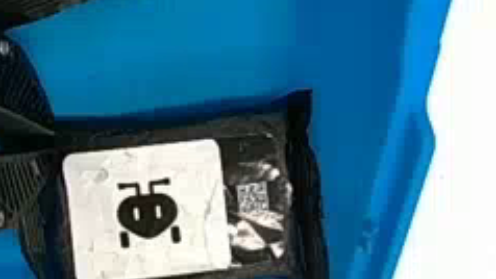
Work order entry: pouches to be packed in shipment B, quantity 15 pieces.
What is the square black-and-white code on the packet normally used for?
It is normally scanned with a camera or reader to bring up information.
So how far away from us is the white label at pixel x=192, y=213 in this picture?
Approx. 189 mm
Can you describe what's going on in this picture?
A dark packet with a pale label showing a black cartoon-like bug or robot face lies against a bright blue plastic surface. Black ribbed gripper parts reach in from the left edge, and the area on the right is plain white.
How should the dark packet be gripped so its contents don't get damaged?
Gently, without squeezing hard
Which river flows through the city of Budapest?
The Danube
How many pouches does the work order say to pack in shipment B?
The work order says to pack 15 pieces.
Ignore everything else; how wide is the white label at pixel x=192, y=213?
Approx. 63 mm
